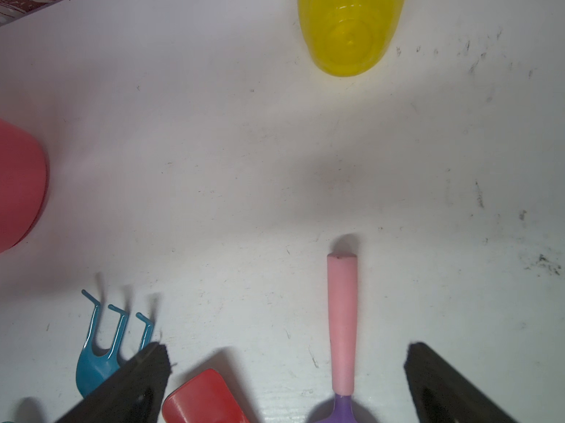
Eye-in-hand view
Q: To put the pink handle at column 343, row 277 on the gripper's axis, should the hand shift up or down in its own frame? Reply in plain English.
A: In the gripper's frame, the vertical direction toward the pink handle at column 343, row 277 is down.
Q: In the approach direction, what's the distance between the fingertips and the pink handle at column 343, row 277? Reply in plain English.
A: To be level with the pink handle at column 343, row 277, the gripper must still advance 9.4 centimetres.
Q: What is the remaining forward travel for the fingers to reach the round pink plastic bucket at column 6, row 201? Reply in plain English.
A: Counting only the direction the gripper points, the round pink plastic bucket is ahead of the jaw tips by 17.7 centimetres.
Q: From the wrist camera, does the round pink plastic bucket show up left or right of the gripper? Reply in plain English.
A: To line up with the round pink plastic bucket, the gripper must shift left.
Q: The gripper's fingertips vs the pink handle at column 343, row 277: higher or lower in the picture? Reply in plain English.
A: The gripper's fingertips are lower in the picture.
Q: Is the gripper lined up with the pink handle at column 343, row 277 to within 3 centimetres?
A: Nope.
